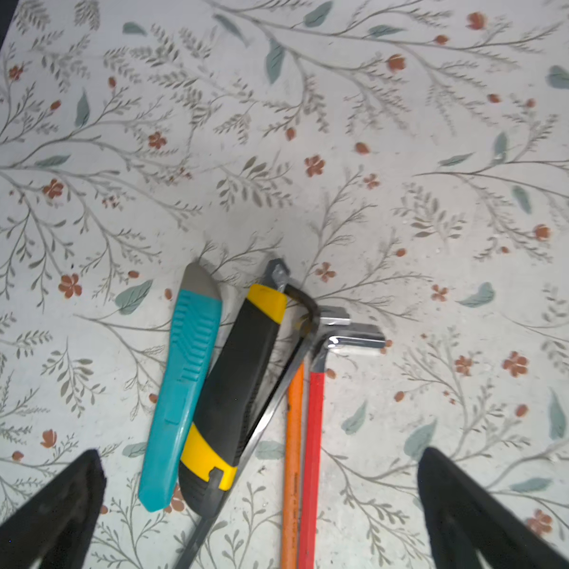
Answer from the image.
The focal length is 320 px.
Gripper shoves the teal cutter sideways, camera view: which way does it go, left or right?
left
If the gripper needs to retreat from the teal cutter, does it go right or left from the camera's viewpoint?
right
